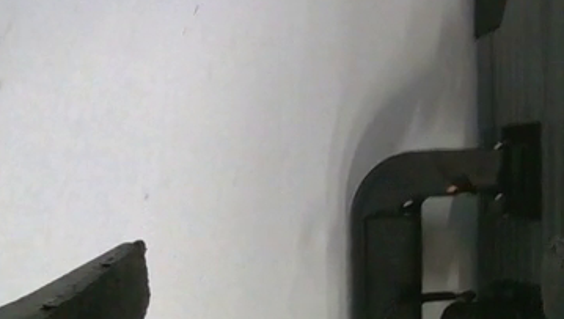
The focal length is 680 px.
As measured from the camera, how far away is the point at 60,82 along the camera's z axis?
233 millimetres

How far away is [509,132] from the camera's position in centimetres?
24.3

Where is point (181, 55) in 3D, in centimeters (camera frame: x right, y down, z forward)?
(-3.5, -3.7, 24.8)

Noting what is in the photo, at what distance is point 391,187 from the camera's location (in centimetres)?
25.6

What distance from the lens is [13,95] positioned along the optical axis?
0.746 feet

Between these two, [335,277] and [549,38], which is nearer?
[549,38]

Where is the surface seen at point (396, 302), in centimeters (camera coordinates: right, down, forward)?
(4.4, 5.5, 25.4)

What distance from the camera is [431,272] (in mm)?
282

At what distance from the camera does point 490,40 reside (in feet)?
0.897

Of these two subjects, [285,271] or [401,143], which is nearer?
[285,271]

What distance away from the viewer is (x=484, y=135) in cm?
26.9

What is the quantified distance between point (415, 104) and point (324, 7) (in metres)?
0.056

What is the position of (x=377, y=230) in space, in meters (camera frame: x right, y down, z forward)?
(0.037, 0.027, 0.256)

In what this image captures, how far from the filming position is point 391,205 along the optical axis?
255mm

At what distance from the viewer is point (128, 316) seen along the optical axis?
14.1 centimetres

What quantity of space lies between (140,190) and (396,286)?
101mm

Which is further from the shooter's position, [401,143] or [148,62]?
[401,143]

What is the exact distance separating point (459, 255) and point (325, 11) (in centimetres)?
11.8

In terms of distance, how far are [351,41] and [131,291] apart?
0.162 m

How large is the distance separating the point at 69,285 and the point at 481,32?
0.213 metres

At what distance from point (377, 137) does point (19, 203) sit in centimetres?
13.5
